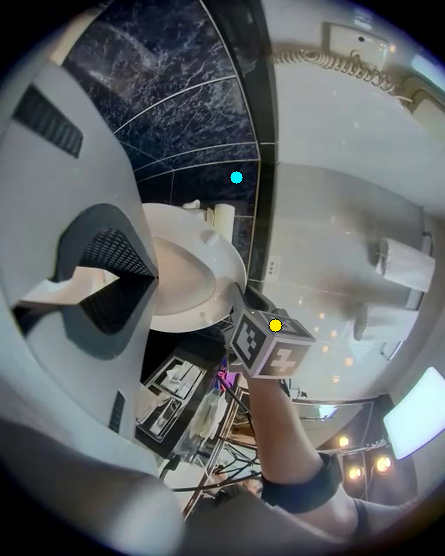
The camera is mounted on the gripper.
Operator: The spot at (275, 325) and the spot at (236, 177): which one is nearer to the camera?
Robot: the spot at (275, 325)
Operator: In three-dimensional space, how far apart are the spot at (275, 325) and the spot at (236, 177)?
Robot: 528mm
